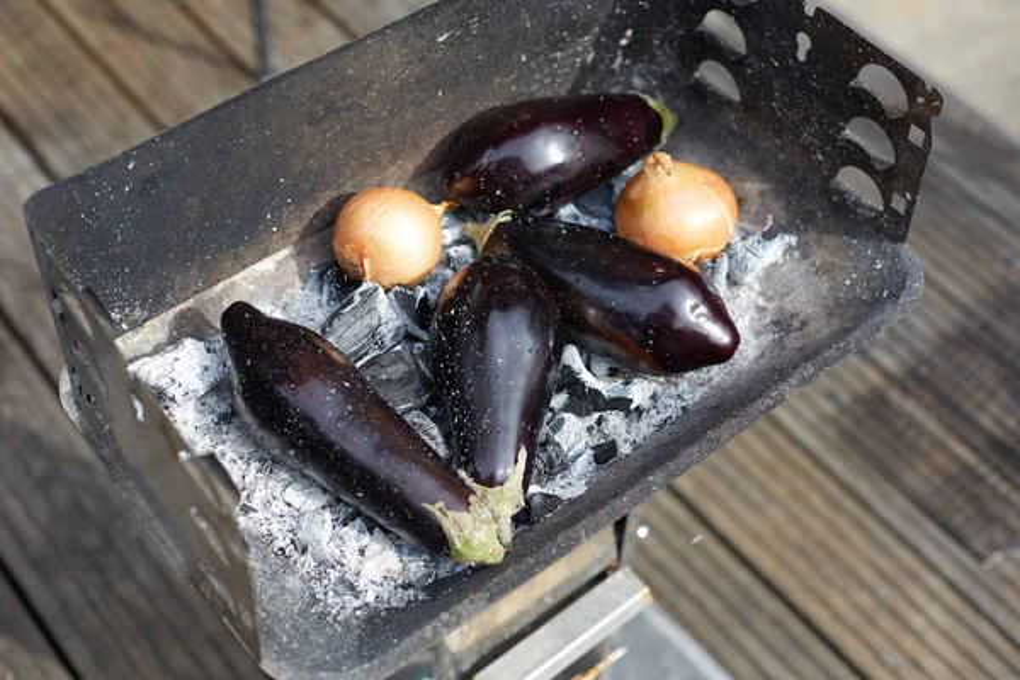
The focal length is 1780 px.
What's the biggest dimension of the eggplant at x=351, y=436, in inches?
about 8.5 in
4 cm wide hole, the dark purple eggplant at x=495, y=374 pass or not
no
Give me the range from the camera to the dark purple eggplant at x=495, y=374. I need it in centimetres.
about 106.3 cm
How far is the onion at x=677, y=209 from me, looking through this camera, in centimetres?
about 117.4 cm
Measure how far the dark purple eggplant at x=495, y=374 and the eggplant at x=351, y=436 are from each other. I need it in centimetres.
about 9.4 cm
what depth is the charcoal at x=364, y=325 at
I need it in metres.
about 1.133 m
